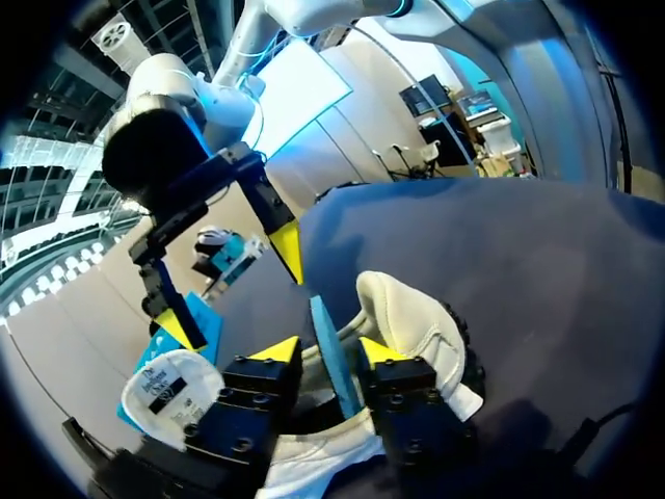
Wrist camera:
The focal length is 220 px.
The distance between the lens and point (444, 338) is 0.096 m.
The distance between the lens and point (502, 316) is 0.141 m.
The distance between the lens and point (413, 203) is 0.398 m.
